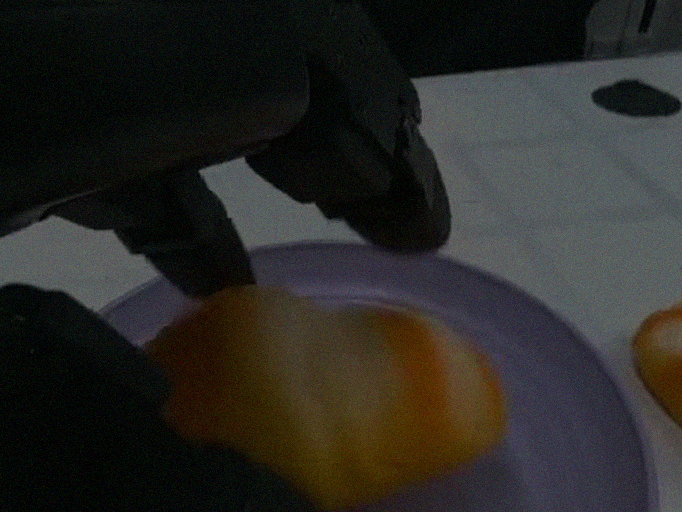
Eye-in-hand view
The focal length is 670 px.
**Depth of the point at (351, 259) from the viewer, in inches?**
11.2 inches.

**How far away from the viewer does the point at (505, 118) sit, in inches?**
17.8 inches.

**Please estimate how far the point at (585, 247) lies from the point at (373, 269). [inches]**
4.4 inches.

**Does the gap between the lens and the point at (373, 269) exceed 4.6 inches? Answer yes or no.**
Yes.

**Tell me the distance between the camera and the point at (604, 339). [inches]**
10.7 inches.

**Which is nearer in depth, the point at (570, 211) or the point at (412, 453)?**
The point at (412, 453).

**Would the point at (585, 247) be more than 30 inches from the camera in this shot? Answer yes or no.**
No.

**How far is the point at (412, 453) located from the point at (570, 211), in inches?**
8.9 inches.

